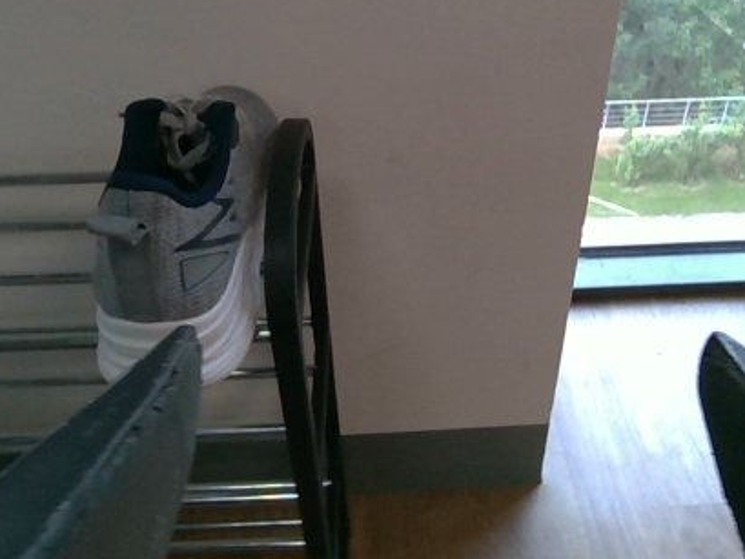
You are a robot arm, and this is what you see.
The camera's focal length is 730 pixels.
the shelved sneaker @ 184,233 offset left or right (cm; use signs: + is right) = -11
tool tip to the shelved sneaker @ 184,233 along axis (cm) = 21
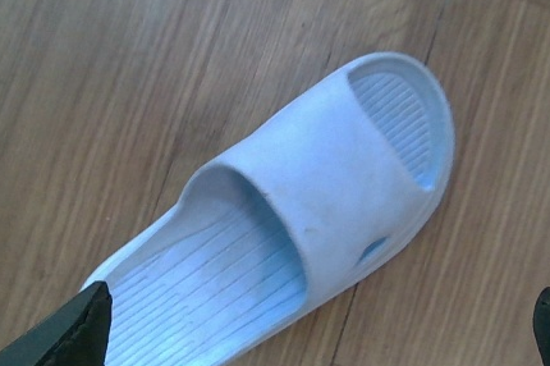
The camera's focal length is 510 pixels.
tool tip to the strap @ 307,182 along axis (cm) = 13
